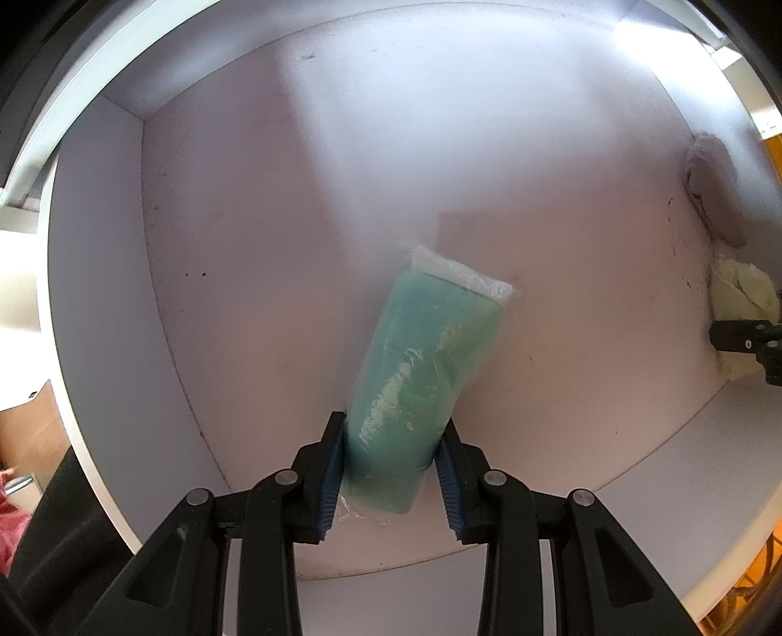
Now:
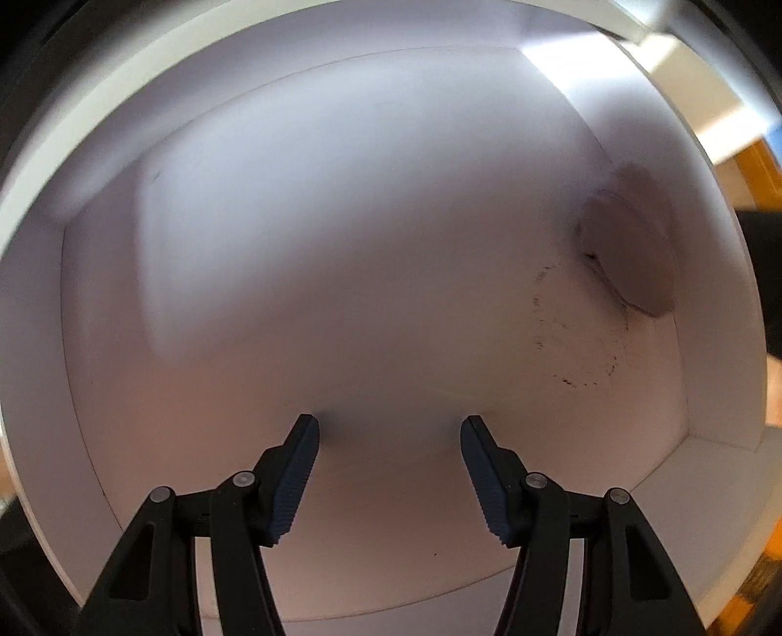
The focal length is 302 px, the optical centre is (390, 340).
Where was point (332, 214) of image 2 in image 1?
[493, 101]
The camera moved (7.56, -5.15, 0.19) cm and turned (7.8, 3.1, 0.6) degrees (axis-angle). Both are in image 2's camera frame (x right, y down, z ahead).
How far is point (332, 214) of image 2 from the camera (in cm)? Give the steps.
Same point in image 1: (493, 101)
Lens distortion: too large to triangulate
Depth by eye ≈ 13.4 cm
